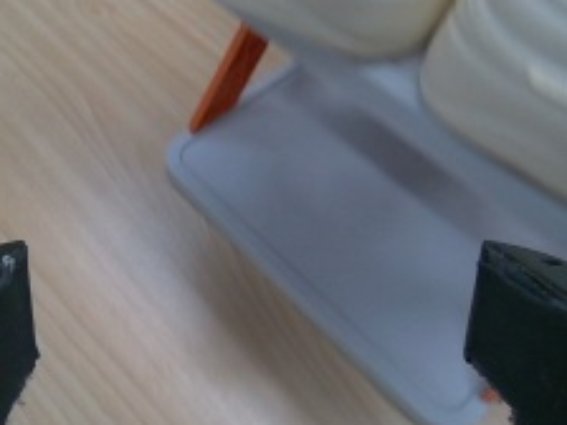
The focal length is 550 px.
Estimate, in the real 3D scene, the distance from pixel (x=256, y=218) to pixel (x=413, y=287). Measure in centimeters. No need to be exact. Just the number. 10
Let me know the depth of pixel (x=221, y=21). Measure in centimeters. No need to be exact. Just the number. 44
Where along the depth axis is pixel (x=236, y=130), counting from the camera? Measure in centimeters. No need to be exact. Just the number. 38
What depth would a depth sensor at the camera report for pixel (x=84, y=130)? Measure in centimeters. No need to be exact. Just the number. 37
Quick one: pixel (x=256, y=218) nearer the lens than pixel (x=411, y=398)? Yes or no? No.
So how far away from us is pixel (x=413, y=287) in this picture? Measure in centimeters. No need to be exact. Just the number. 33
